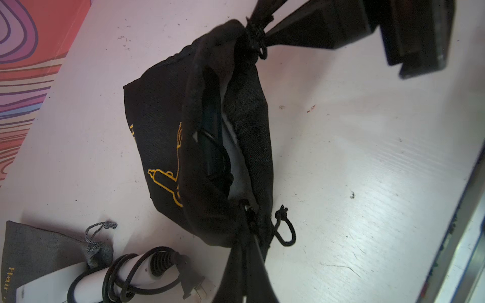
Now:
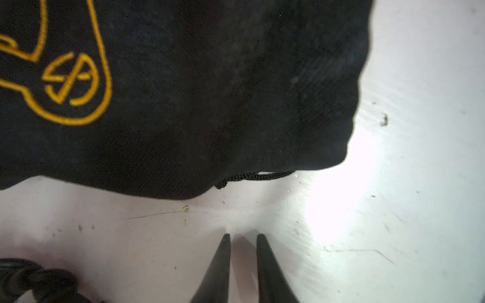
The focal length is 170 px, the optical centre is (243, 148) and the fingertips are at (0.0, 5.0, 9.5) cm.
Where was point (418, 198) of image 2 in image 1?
[373, 240]
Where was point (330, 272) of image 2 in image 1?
[323, 276]
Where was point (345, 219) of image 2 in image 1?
[331, 248]
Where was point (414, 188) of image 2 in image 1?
[370, 234]
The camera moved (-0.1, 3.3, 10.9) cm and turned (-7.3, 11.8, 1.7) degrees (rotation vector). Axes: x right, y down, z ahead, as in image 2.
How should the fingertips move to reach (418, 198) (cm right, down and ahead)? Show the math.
Same point in image 1: (373, 240)
Lens distortion: small
Without the rotation = (373, 240) rotated by (7.3, -11.8, -1.7) degrees = (321, 202)
Shift in x = 321 - 418 = -97 px
Pixels from centre = 321 - 243 = 78 px
Depth = (focal length × move right - pixels from centre × move ahead) / shift = (170 × (-0.1) - 78 × 10.9) / (-97) = (-17 - 850.2) / (-97) = -867.2 / (-97) = 8.9 cm
Right of the camera = (x - centre x) × depth / focal length = (418 - 243) × 8.9 / 170 = 9.2 cm
Down from the camera = (y - centre y) × depth / focal length = (198 - 148) × 8.9 / 170 = 2.6 cm
From the fingertips = (right, down, depth) - fingertips = (9.2, 2.6, 8.9) - (0.0, 5.0, 9.5) = (9.2, -2.4, -0.6) cm
Between the fingers? no
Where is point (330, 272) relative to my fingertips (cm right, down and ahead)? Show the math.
Same point in image 1: (323, 276)
Lens distortion: small
Without the rotation = (323, 276) rotated by (7.3, -11.8, -1.7) degrees = (282, 236)
Shift in x = 282 - 330 = -48 px
Pixels from centre = 282 - 243 = 39 px
Depth = (focal length × move right - pixels from centre × move ahead) / shift = (170 × (-0.1) - 39 × 10.9) / (-48) = (-17 - 425.1) / (-48) = -442.1 / (-48) = 9.2 cm
Right of the camera ≈ 4.7 cm
Down from the camera ≈ 6.3 cm
From the fingertips = (right, down, depth) - fingertips = (4.7, 6.3, 9.2) - (0.0, 5.0, 9.5) = (4.7, 1.3, -0.3) cm
Between the fingers? maybe
